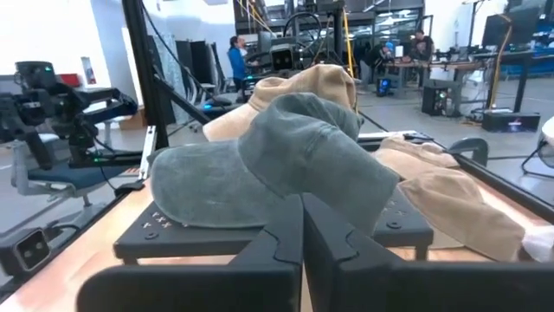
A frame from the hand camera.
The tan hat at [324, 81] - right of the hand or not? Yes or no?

Yes.

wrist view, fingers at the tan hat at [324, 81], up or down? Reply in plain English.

To face the tan hat at [324, 81] head-on, the arm should shift in its camera frame up.

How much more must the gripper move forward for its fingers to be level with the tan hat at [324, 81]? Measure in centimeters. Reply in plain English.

Depth-wise, along the approach, the tan hat at [324, 81] lies in front of the fingers by 22.0 cm.

